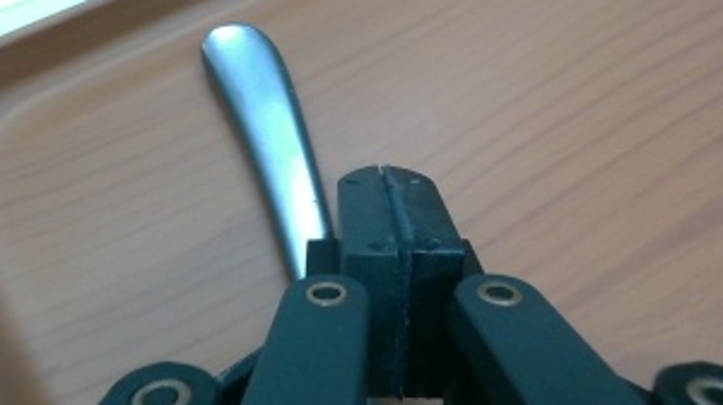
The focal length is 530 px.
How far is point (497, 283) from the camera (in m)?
0.077
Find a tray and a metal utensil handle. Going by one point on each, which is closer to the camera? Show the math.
Tray: pixel (582, 63), depth ≈ 14.5 cm
Metal utensil handle: pixel (244, 63), depth ≈ 11.4 cm
Compare the depths: 11.4 < 14.5
Closer to the camera: metal utensil handle
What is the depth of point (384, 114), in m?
0.133
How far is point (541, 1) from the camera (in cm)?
15.3
